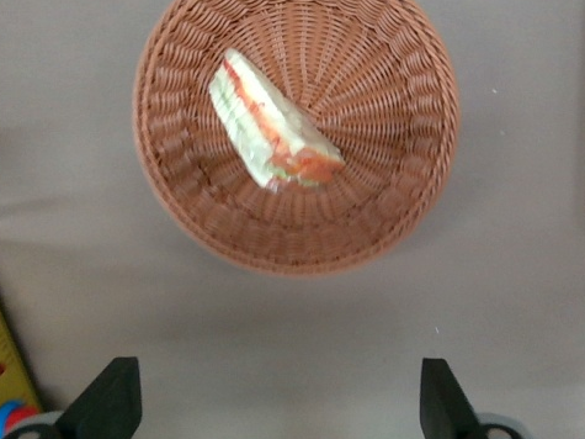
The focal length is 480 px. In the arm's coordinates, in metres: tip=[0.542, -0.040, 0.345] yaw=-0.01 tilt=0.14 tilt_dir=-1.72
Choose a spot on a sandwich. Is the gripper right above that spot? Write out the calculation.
Sandwich: pixel (274, 138)
Going straight down, the gripper lands at: (309, 180)
Offset right in the picture ≈ -0.025 m
Offset up in the picture ≈ 0.044 m
Picture right, in the arm's axes = (cos(yaw), sin(yaw)) = (cos(-0.01), sin(-0.01)) = (1.000, -0.010)
Picture up, in the arm's axes = (-sin(yaw), cos(yaw)) = (0.010, 1.000)
Move = offset right × picture right + offset up × picture up = -0.025 × (1.000, -0.010) + 0.044 × (0.010, 1.000) = (-0.025, 0.044) m
Goal = tip + move = (0.542, -0.040) + (-0.025, 0.044) = (0.517, 0.004) m
Length of the move = √((-0.025)² + 0.044²) = 0.051 m
Lined up (within 0.02 m)? 0.051 ≥ 0.02, so no
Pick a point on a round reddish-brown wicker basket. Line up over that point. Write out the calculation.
Round reddish-brown wicker basket: pixel (169, 169)
Going straight down, the gripper lands at: (309, 180)
Offset right in the picture ≈ -0.136 m
Offset up in the picture ≈ 0.004 m
Picture right, in the arm's axes = (cos(yaw), sin(yaw)) = (cos(-0.01), sin(-0.01)) = (1.000, -0.010)
Picture up, in the arm's axes = (-sin(yaw), cos(yaw)) = (0.010, 1.000)
Move = offset right × picture right + offset up × picture up = -0.136 × (1.000, -0.010) + 0.004 × (0.010, 1.000) = (-0.136, 0.005) m
Goal = tip + move = (0.542, -0.040) + (-0.136, 0.005) = (0.406, -0.035) m
Length of the move = √((-0.136)² + 0.005²) = 0.136 m
Already lined up (within 0.02 m)? 0.136 ≥ 0.02, so no
